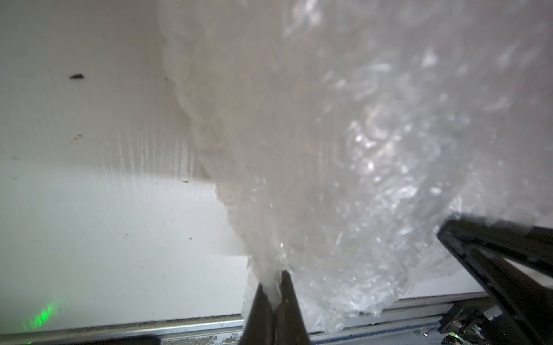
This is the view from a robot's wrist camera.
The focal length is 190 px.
depth order the point at [442, 317] vs the point at [193, 211] - farther	The point at [442, 317]
far object the point at [100, 324] vs the point at [81, 250]	The point at [100, 324]
lens-to-point at [53, 157] distance	3.8 inches
the point at [274, 315] distance to camera	2.8 inches
